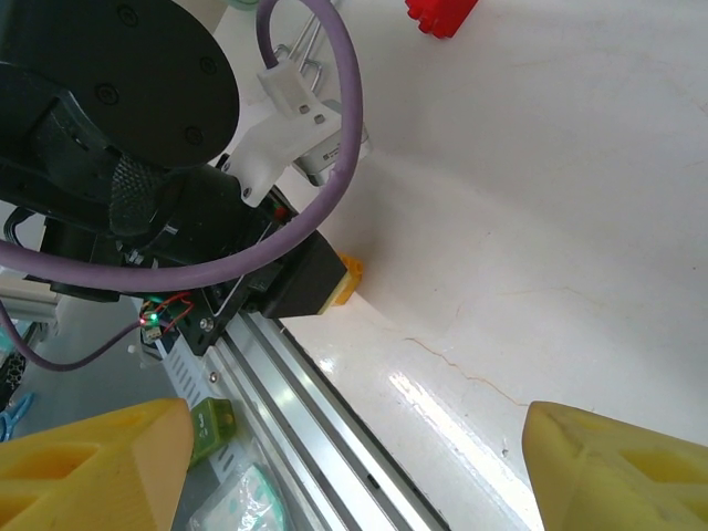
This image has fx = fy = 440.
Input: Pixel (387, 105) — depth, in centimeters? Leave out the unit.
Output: 34.8
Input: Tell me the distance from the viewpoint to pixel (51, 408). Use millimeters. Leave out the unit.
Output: 626
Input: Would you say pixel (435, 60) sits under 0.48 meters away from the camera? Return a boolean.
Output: true
